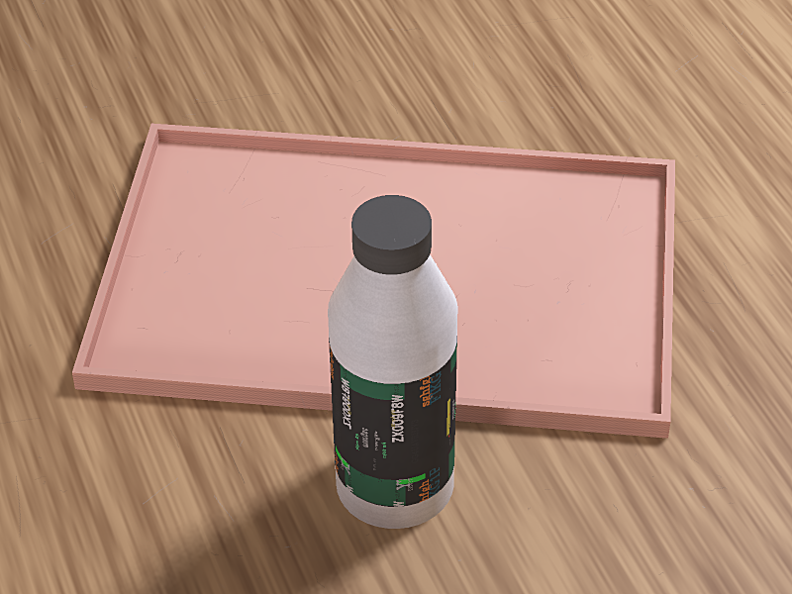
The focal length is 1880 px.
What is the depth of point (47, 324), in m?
0.88
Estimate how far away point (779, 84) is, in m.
1.00
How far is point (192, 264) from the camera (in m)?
0.90
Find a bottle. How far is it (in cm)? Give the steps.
Location: (393, 369)
Edges: (330, 361), (455, 361)
Size in the image = 455 - 330 = 125 px
Real size ≈ 5.0 cm
Distance = focal length · real size / size in the image = 1880 · 5.0 / 125 = 75.2 cm
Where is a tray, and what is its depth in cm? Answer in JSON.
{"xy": [279, 246], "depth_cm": 91.2}
